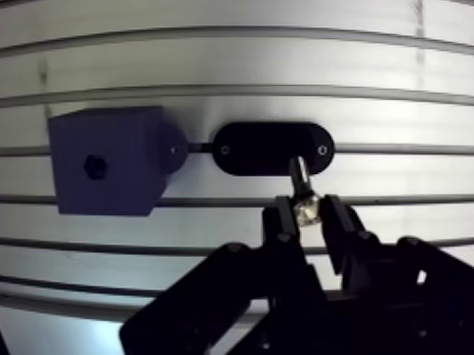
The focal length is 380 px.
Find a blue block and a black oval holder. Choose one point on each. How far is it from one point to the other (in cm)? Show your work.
Blue block: at (112, 161), depth ≈ 25.6 cm
Black oval holder: at (272, 148), depth ≈ 31.3 cm
Difference across the image ≈ 11.7 cm
Depth difference = 31.3 - 25.6 = 5.7 cm
Distance = sqrt(difference across the image^2 + depth difference^2) = sqrt(11.7^2 + 5.7^2) = 13.0 cm
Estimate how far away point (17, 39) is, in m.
0.297
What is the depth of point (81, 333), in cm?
36.9
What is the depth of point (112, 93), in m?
0.319
